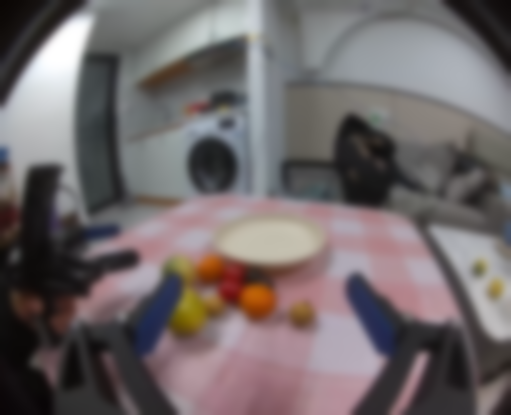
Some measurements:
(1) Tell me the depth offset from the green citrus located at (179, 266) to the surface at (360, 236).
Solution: 5.4 in
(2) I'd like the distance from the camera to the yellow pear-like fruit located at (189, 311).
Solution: 6.3 in
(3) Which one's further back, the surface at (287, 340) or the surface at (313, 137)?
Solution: the surface at (313, 137)
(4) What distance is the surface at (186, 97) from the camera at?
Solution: 78.3 in
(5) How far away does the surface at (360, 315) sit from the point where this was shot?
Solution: 3.3 in
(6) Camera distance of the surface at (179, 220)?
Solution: 18.9 in
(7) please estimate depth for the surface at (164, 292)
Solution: 3.3 in
